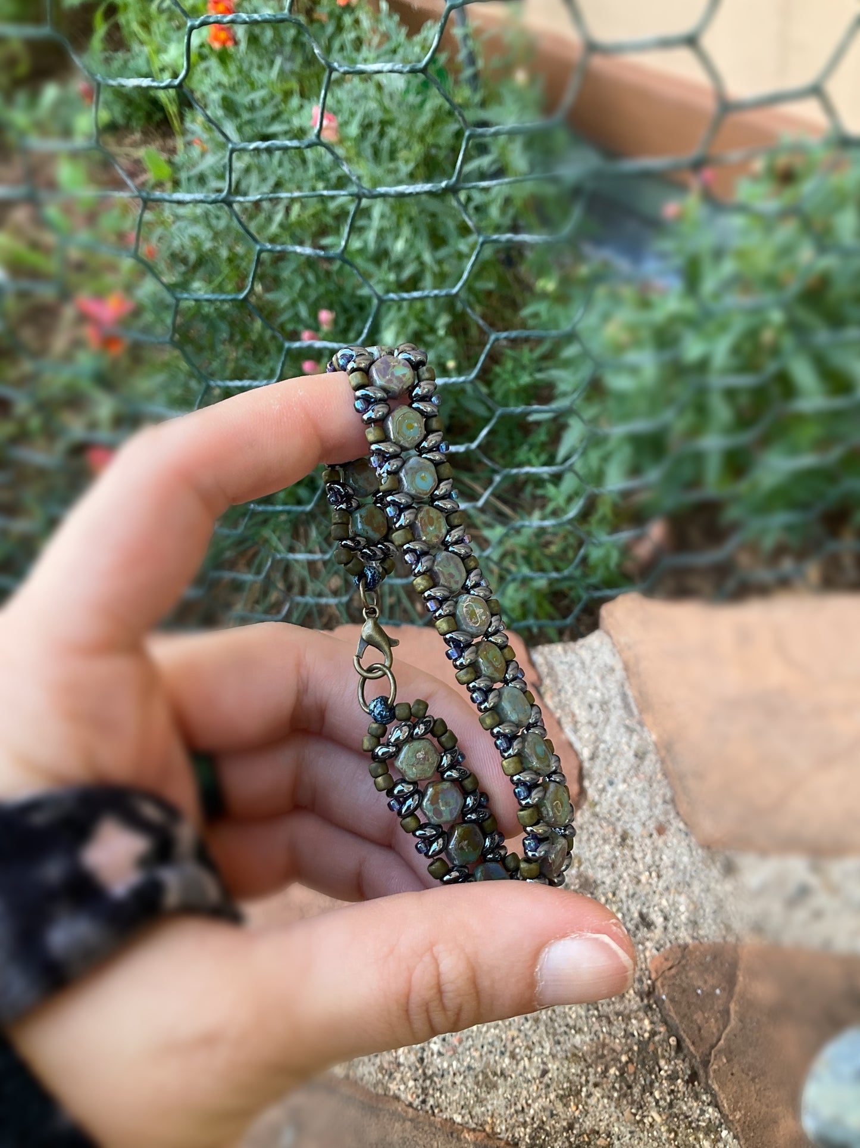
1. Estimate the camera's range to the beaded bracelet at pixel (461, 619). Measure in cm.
16.4 cm or so.
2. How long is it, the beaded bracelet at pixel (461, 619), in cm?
around 7.5 cm
